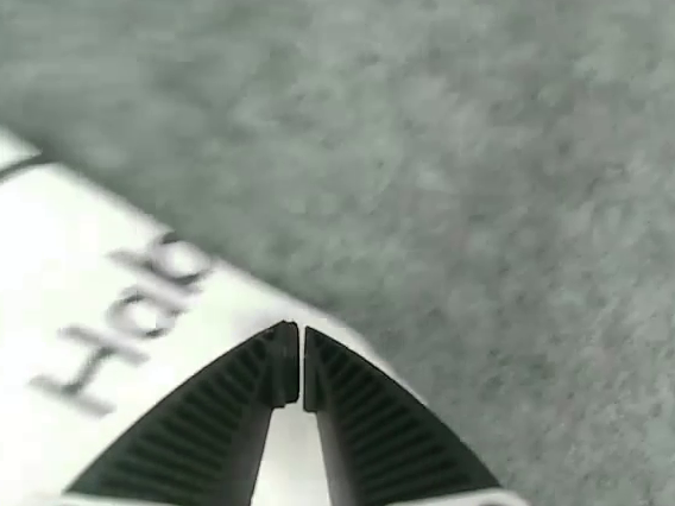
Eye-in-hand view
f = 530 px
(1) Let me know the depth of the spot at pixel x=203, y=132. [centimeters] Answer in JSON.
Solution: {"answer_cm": 11.9}
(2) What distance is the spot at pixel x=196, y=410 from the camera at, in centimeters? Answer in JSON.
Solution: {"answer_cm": 9.9}
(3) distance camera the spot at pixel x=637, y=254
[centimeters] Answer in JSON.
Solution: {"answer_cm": 15.9}
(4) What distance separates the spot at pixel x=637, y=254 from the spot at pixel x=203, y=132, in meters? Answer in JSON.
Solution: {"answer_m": 0.128}
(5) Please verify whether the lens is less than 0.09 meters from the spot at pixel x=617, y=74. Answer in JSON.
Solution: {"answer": false}
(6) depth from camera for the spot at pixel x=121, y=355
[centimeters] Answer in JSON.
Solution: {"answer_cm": 12.4}
